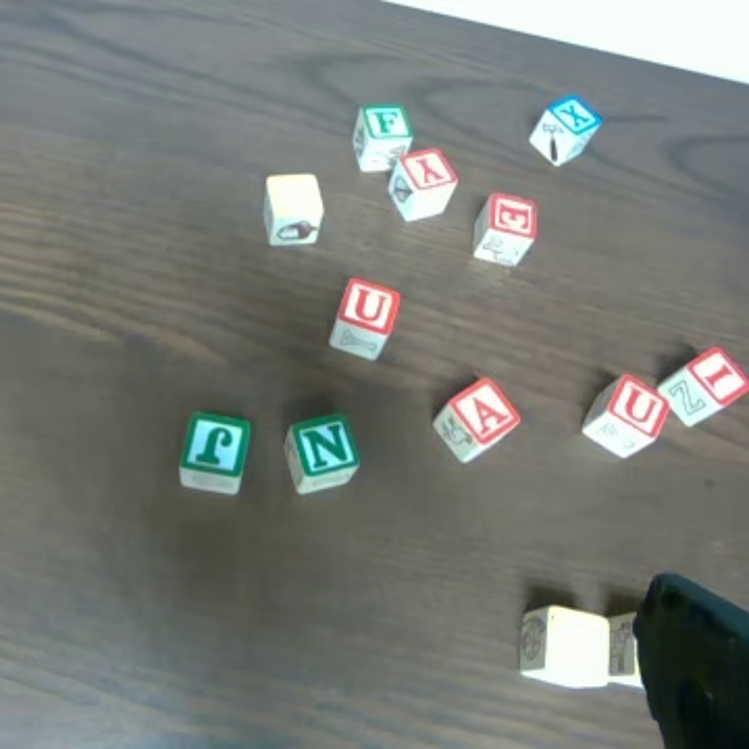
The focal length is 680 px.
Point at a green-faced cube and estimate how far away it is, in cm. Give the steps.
Location: (219, 433)
Endpoints: (208, 489), (221, 417)
Apparent size = √((221 - 208)² + (489 - 417)²) = 73 px
Physical size ≈ 3.6 cm
Depth = focal length · physical size / apparent size = 680 · 3.6 / 73 = 33.5 cm
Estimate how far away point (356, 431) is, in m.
0.376
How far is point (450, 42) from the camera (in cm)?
52.9
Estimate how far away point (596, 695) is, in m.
0.332
